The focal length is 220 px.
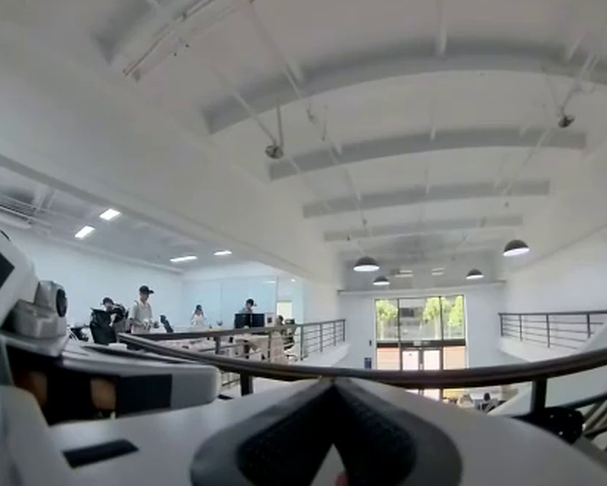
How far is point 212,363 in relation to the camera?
1134 mm

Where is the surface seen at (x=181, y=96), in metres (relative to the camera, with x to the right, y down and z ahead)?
(-1.411, -1.681, 2.248)

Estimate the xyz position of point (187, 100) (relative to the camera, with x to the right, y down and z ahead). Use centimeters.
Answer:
(-137.3, -166.7, 233.0)

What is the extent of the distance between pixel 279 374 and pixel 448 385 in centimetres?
75.7

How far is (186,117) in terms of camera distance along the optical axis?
2.414 meters

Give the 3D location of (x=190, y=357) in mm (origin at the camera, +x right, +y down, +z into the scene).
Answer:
(-708, 675, 1209)

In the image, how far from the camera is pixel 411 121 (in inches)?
109.48

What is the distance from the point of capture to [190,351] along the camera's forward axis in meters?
1.246

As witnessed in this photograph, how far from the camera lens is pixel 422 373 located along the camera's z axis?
2.403ft

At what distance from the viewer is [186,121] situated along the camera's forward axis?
2422 mm

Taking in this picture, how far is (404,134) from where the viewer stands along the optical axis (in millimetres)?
3039

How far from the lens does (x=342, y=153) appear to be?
3.495 m

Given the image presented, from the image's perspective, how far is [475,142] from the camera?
270.6cm
